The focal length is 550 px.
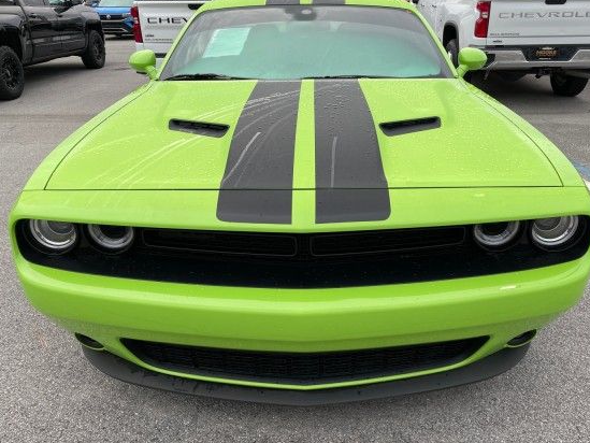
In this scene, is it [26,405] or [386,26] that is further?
[386,26]

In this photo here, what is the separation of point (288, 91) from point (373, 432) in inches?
57.3

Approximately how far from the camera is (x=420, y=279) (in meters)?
1.66

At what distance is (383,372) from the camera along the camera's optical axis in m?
1.80

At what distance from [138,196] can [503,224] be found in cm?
118

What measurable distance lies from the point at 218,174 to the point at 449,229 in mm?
759

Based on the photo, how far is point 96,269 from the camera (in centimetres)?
177

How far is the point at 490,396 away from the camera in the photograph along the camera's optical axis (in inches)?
82.3

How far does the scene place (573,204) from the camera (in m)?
1.68

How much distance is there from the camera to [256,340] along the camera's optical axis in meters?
1.64

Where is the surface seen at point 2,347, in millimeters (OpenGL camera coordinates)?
(-1288, -556, -2459)

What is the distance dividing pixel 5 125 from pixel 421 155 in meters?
6.32

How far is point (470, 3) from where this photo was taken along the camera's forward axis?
22.0ft

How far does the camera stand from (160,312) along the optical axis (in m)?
1.64

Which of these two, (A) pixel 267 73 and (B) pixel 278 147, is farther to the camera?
(A) pixel 267 73

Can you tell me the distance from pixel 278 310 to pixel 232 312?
135 mm

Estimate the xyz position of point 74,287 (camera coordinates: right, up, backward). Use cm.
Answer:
(-68, -20, -171)

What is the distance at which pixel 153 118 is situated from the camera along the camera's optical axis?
2301 millimetres

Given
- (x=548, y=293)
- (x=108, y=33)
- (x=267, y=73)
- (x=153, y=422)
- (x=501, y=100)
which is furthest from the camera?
(x=108, y=33)

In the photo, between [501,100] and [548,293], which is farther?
[501,100]

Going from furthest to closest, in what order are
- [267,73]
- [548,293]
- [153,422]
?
[267,73]
[153,422]
[548,293]

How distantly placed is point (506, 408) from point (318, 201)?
3.67 feet

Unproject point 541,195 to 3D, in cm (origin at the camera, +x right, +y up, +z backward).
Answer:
(76, 8, -168)
